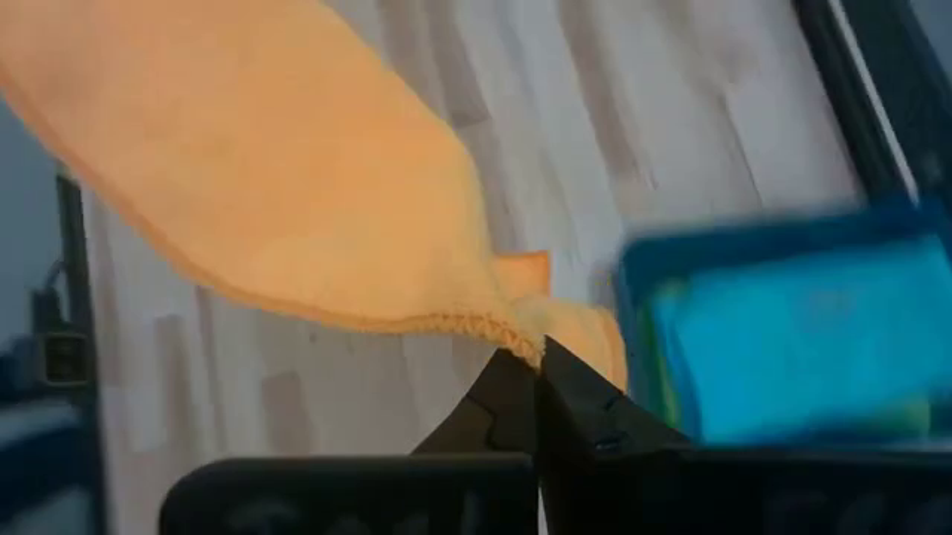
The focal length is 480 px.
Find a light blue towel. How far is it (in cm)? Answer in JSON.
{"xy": [808, 336], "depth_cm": 34.2}
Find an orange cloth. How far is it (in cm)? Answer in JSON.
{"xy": [219, 106], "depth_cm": 11.8}
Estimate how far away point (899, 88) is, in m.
0.453
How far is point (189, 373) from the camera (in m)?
0.429
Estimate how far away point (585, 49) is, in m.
0.471
